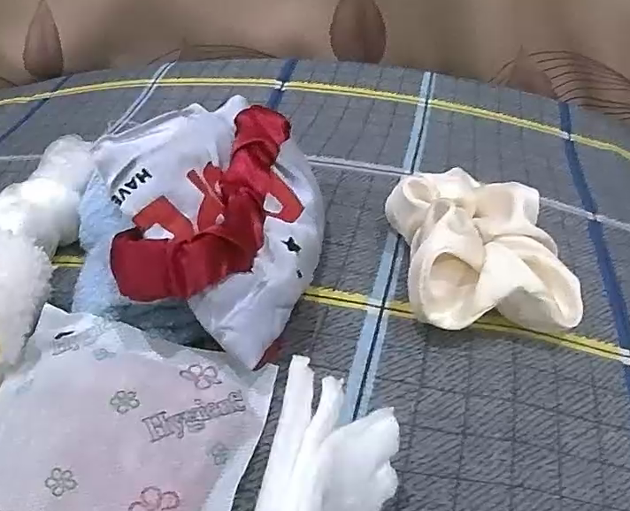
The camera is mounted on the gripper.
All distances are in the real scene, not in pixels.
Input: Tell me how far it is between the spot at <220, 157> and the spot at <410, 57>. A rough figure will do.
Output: Roughly 26 centimetres.
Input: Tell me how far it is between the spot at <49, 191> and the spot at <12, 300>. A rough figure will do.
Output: Roughly 8 centimetres.
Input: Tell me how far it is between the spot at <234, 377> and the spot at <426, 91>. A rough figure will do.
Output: Roughly 29 centimetres.
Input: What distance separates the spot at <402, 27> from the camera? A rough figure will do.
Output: Close to 40 centimetres.
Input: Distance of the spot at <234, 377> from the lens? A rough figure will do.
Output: Close to 17 centimetres.
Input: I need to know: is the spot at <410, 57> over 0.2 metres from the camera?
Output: yes
